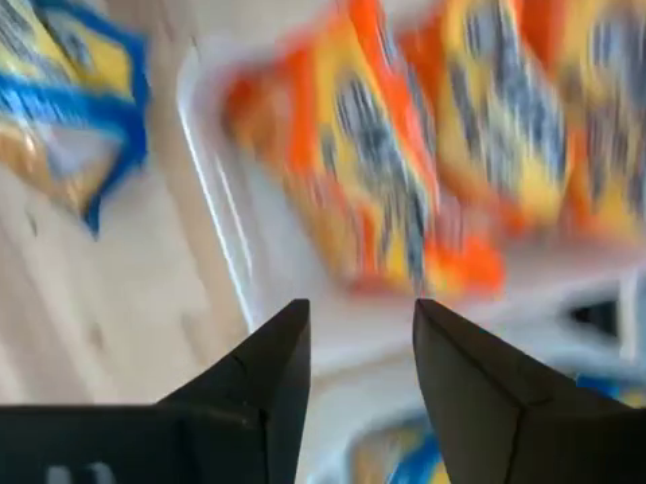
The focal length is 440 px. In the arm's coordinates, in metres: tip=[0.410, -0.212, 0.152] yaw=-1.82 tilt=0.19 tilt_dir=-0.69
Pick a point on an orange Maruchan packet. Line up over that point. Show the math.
Orange Maruchan packet: pixel (327, 120)
Where the gripper would land: (318, 229)
Gap right in the image ≈ -0.003 m
Gap up in the image ≈ 0.053 m
Image right, in the arm's axes = (cos(yaw), sin(yaw)) = (cos(-1.82), sin(-1.82)) = (-0.247, -0.969)
Image up, in the arm's axes = (-sin(yaw), cos(yaw)) = (0.969, -0.247)
Move = gap right × image right + gap up × image up = -0.003 × (-0.247, -0.969) + 0.053 × (0.969, -0.247) = (0.052, -0.010) m
Goal = tip + move = (0.410, -0.212) + (0.052, -0.010) = (0.462, -0.222) m
Distance to move = √(0.052² + (-0.010)²) = 0.053 m
Lined up before moving (within 0.02 m)? 0.053 ≥ 0.02, so no
